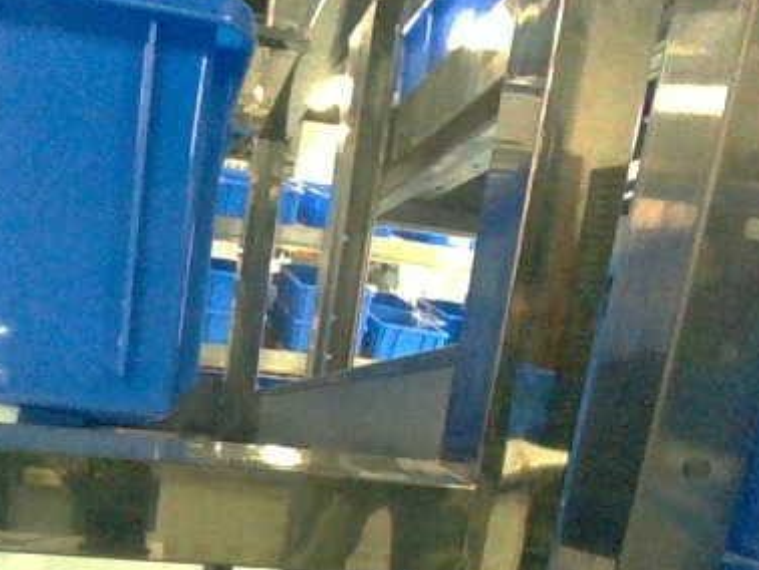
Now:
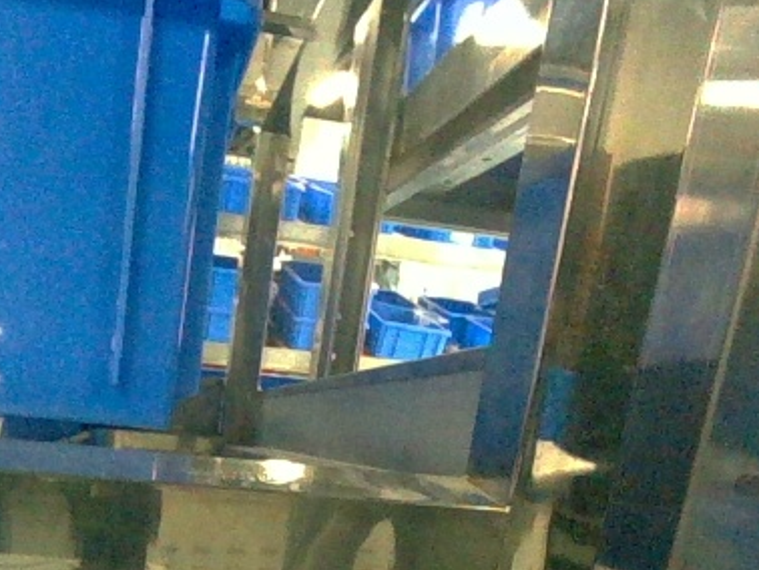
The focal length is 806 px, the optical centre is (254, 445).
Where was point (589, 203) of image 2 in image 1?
[545, 210]
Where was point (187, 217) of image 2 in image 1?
[186, 225]
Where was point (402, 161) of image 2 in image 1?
[395, 167]
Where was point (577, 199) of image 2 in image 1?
[533, 206]
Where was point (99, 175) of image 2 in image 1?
[106, 187]
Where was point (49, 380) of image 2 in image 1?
[60, 372]
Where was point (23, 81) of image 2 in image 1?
[38, 102]
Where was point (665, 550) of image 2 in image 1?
[621, 530]
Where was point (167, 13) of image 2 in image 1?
[169, 41]
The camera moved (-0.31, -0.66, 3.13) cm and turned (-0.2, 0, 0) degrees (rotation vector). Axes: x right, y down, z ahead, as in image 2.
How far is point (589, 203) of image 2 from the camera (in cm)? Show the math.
Match in image 1: (545, 210)
Lens distortion: small
With the camera's turn undone = (545, 210) rotated by (0.2, 0, 0) degrees = (545, 207)
Shift in x = 545 − 589 = -44 px
Pixels from centre = 545 − 254 = 291 px
Depth = (focal length × move right − pixels from centre × move ahead) / shift = (806 × (-0.31) − 291 × 3.13) / (-44) = (-249.86 − 910.83) / (-44) = -1160.69 / (-44) = 26.4 cm
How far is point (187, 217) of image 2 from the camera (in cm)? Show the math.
Match in image 1: (186, 225)
Lens distortion: small
With the camera's turn undone = (186, 225) rotated by (0.2, 0, 0) degrees = (186, 222)
Shift in y = 222 − 217 = 5 px, too small to triangulate
Depth by eye ≈ 30.3 cm
